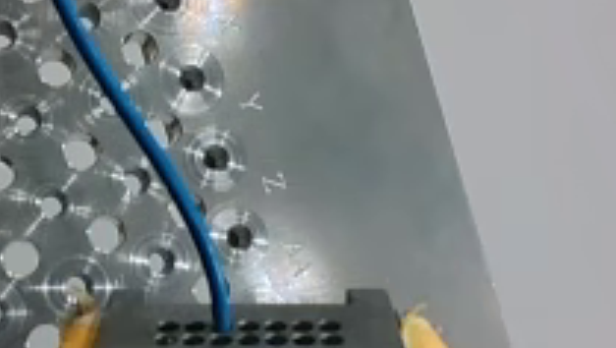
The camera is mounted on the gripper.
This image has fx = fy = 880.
Query: i need the depth for the spot at pixel (33, 252)
Tell me briefly.
Result: The depth of the spot at pixel (33, 252) is 195mm.
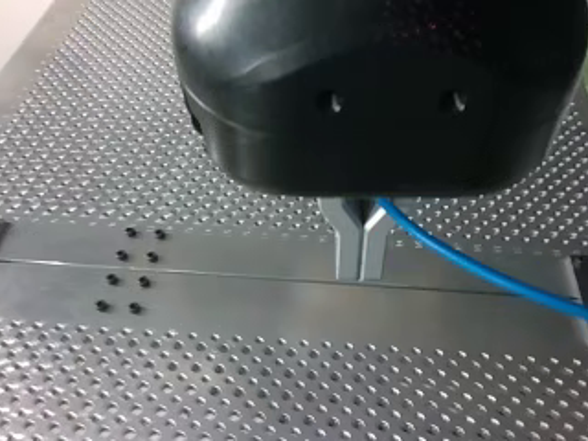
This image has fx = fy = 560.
Query: i need the depth for the spot at pixel (491, 386)
Tell me briefly.
Result: The depth of the spot at pixel (491, 386) is 463mm.
